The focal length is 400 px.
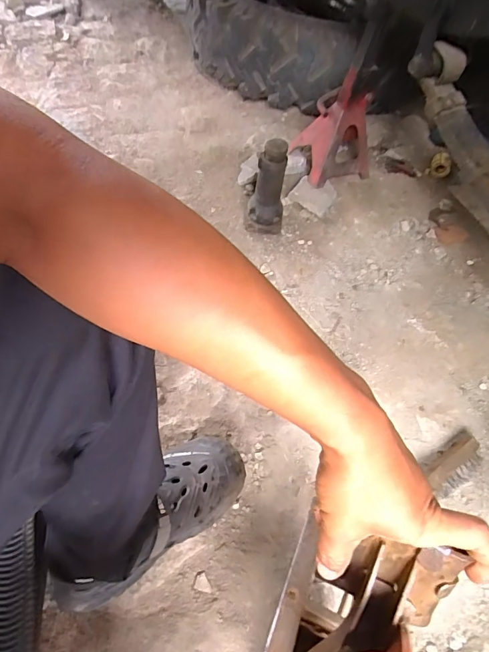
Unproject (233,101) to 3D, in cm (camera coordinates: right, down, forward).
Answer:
(-3.4, -69.6, 124.9)

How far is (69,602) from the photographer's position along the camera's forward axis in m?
0.474

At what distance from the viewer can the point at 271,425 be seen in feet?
2.231

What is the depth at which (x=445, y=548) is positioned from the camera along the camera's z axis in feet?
0.863

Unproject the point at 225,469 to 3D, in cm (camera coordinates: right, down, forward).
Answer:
(-2.6, 19.8, 55.6)

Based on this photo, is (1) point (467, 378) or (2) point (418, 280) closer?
(1) point (467, 378)

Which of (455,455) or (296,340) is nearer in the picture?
(296,340)

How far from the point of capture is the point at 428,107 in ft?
2.300

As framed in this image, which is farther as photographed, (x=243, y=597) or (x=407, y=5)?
(x=407, y=5)

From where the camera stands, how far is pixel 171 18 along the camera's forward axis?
4.944 ft

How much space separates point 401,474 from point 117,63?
1.458m

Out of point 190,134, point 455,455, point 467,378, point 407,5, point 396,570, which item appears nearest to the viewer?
point 396,570

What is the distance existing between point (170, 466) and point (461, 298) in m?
0.678

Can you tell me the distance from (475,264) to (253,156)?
616 mm

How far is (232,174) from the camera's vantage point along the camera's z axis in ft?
3.404

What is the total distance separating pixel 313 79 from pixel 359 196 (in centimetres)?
37.7

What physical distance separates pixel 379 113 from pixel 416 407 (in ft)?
3.120

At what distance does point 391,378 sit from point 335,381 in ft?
1.836

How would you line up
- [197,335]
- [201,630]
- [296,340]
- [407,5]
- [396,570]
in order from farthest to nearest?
[407,5], [201,630], [396,570], [296,340], [197,335]

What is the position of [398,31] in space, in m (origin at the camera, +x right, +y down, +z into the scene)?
(0.367, -0.704, 0.959)

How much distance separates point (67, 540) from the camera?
1.334 ft

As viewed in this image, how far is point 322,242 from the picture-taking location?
937mm

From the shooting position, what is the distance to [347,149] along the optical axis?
1113 millimetres
